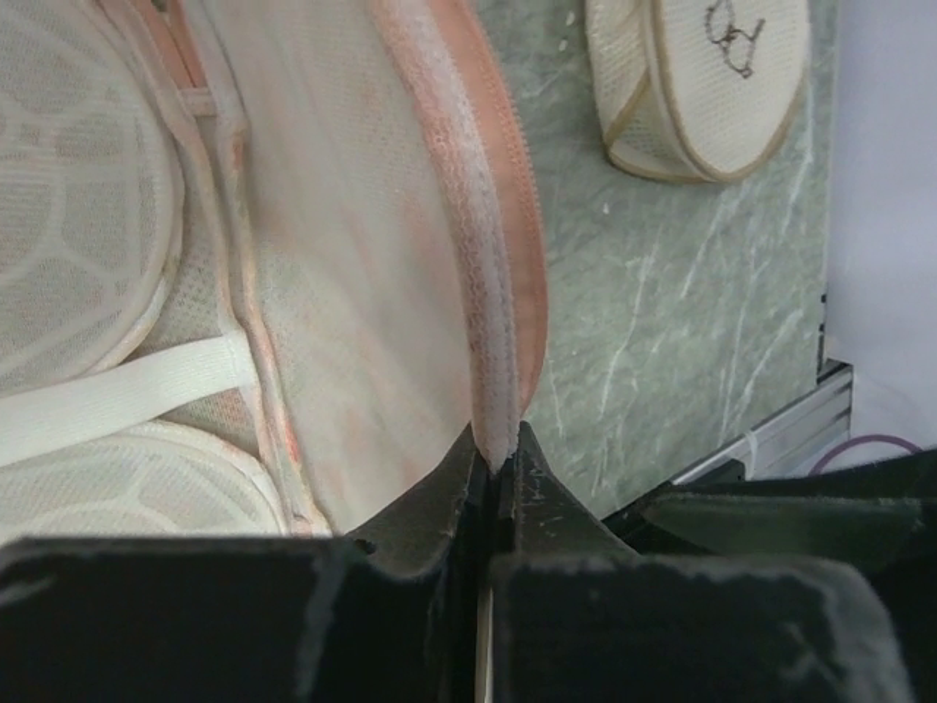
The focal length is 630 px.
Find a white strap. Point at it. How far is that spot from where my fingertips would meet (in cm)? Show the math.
Where the fingertips would meet: pixel (503, 430), depth ≈ 14.9 cm
White strap: pixel (72, 410), depth ≈ 21.4 cm
Forward = object depth − fingertip depth = 21.4 − 14.9 = 6.5 cm
Right of the fingertips ≈ -15.1 cm
Down from the fingertips ≈ 0.1 cm
Total distance = √(forward² + right² + down²) = √(6.5² + (-15.1)² + 0.1²) = 16.4 cm
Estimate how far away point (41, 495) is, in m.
0.216
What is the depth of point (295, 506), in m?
0.267
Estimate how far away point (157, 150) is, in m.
0.207
